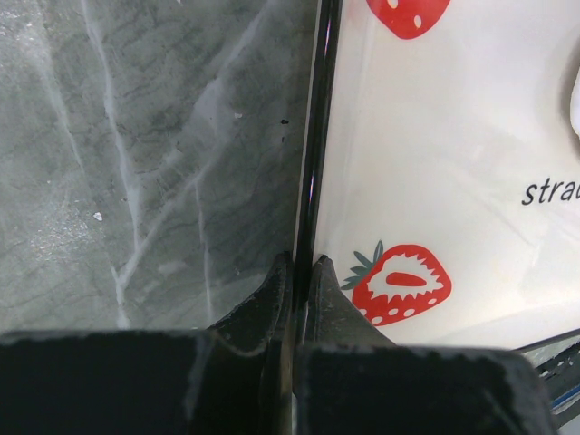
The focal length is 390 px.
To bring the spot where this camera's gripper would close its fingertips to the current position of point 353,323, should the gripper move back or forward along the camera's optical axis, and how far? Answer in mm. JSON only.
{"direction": "back", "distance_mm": 66}

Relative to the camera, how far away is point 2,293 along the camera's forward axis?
0.12 meters

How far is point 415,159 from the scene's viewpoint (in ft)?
0.49

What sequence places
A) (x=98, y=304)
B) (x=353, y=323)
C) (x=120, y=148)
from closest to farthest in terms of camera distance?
(x=353, y=323) < (x=120, y=148) < (x=98, y=304)

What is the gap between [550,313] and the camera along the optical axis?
0.791ft

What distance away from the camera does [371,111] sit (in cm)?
13.4

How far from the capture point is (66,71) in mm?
104

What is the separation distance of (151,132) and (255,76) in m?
0.04

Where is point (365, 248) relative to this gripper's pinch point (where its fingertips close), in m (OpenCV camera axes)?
(0.025, -0.005, 0.013)

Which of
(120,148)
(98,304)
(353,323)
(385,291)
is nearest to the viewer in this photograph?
(353,323)

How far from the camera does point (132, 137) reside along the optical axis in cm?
11.6

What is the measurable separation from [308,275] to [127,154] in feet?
0.21

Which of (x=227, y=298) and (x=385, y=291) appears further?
(x=385, y=291)

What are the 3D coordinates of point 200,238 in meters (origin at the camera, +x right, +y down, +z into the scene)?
(-0.030, 0.007, 0.138)

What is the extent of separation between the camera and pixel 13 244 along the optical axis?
119 mm

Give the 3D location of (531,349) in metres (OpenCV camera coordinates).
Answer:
(0.167, 0.091, 0.254)

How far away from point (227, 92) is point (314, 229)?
56 mm

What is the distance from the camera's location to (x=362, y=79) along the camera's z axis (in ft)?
0.42

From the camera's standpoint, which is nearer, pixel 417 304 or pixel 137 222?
pixel 137 222

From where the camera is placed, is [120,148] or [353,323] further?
[120,148]

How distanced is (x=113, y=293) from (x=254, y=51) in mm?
92

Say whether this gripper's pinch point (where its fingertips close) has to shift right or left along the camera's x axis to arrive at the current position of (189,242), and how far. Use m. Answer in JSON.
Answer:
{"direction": "left", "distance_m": 0.041}

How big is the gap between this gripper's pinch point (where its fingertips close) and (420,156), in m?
0.06

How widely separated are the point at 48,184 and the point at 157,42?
5.0cm

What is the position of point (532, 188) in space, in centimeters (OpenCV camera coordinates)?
(11.9, -1.4, 18.1)

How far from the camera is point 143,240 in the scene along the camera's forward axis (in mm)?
132

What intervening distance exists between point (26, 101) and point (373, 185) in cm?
11.0
